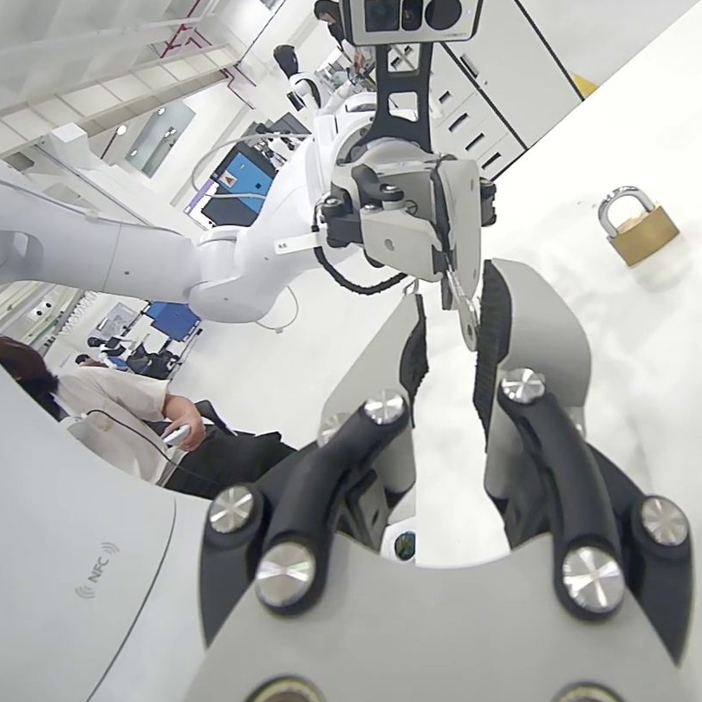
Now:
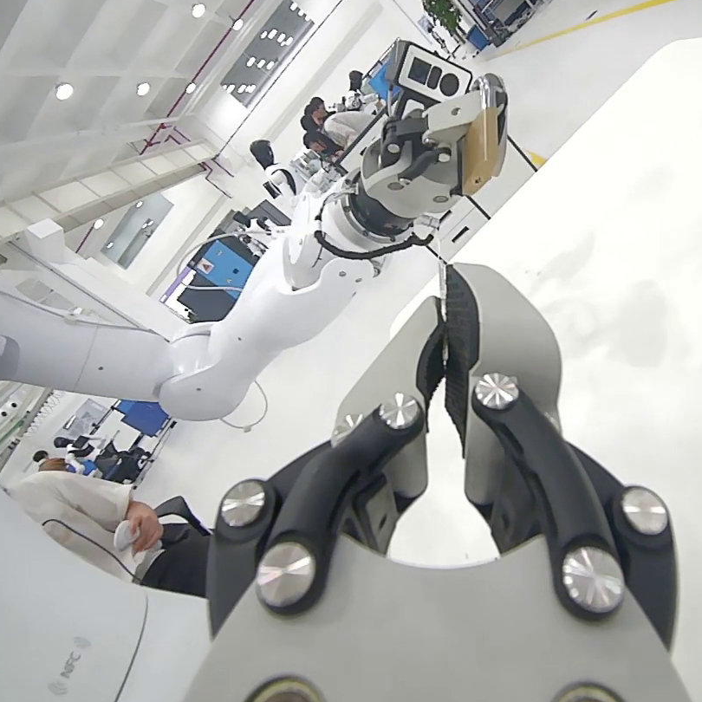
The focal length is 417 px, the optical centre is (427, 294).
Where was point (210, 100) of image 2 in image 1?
[231, 0]
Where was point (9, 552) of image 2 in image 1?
[34, 459]
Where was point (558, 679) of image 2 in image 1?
on the gripper
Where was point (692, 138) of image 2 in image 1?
out of view
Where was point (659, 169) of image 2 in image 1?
out of view
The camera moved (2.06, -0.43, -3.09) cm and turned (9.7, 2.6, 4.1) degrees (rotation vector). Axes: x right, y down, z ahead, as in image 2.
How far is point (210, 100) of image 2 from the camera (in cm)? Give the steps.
Match in image 1: (231, 0)
Lens distortion: too large to triangulate
Estimated depth ≈ 643.3 cm
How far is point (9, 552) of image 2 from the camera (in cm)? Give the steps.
Match in image 1: (34, 459)
Lens distortion: too large to triangulate
Estimated depth ≈ 27.5 cm
